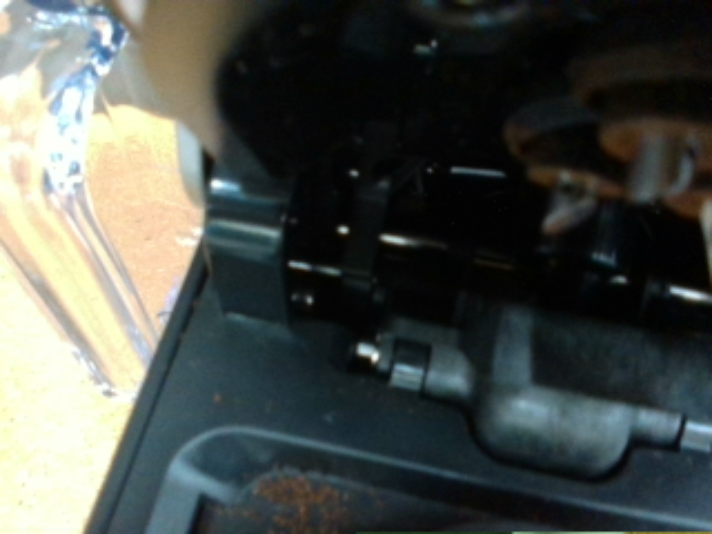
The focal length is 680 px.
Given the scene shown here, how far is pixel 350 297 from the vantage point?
0.11 metres

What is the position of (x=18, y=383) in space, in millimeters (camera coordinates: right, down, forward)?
(-192, 65, 379)

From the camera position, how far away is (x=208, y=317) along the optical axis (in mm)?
106

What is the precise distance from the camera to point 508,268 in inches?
4.43

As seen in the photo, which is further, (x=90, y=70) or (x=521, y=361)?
(x=90, y=70)

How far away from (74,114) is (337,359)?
0.07m

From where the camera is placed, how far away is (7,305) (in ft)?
1.32

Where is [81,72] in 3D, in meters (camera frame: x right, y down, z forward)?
(-0.055, -0.037, 0.132)

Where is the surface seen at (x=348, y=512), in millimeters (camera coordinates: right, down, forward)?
(-3, 36, 101)

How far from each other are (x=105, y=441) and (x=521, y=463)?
12.56 inches

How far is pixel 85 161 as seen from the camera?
0.13m

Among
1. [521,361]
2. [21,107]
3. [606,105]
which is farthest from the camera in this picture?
[21,107]

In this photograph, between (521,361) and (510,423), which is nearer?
(521,361)

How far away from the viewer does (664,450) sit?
100mm

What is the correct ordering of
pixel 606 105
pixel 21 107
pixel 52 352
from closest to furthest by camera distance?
1. pixel 606 105
2. pixel 21 107
3. pixel 52 352

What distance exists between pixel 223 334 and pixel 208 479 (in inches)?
0.83

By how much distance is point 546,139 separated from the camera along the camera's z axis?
59 millimetres

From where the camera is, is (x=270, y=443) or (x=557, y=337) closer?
(x=557, y=337)

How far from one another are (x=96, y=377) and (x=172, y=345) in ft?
0.39

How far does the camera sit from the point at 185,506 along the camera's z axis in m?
0.10

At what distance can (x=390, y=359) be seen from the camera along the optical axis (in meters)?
0.10

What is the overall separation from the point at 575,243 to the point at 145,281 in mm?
110
